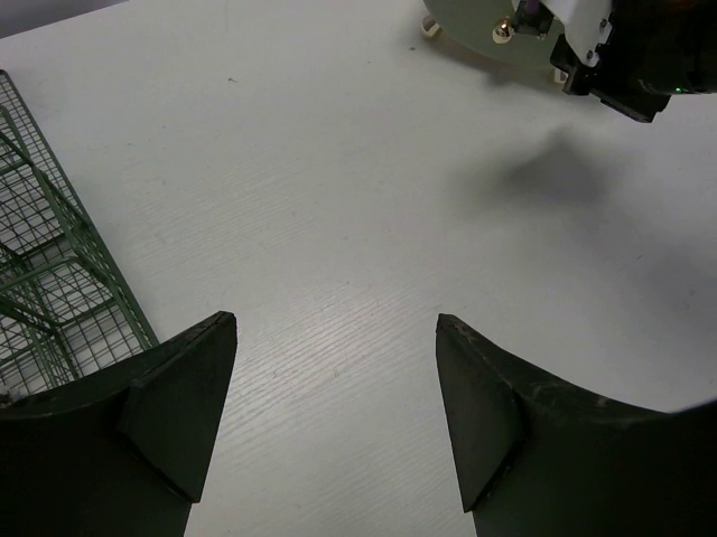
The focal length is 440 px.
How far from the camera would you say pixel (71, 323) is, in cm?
35.5cm

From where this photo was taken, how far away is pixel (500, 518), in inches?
3.4in

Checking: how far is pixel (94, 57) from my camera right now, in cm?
47.1cm

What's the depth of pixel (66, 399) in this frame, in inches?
2.9in

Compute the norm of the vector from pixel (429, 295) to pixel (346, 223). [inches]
4.0in

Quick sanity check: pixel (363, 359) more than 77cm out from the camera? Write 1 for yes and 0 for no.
0

